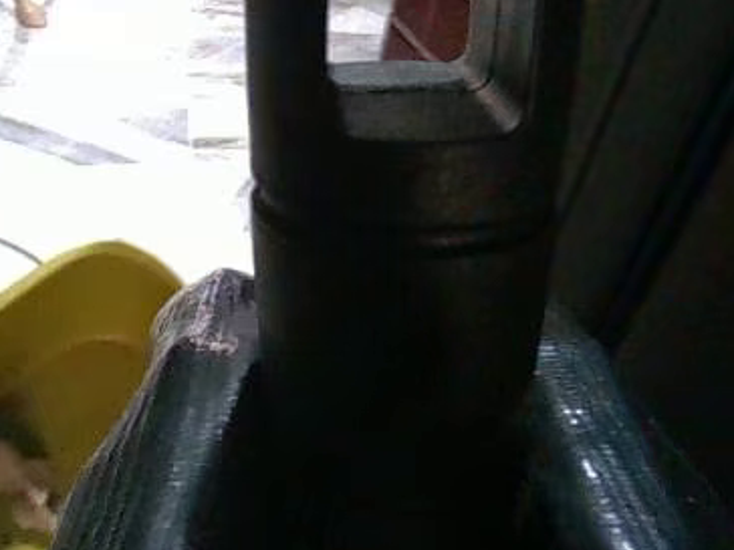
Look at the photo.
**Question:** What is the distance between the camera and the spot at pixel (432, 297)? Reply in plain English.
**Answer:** Estimated at 2.3 inches.

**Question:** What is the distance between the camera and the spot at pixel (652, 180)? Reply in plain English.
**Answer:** Estimated at 20.1 inches.

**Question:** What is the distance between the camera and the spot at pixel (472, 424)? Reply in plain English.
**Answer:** Estimated at 2.5 inches.

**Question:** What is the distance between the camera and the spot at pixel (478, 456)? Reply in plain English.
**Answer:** Estimated at 2.6 inches.

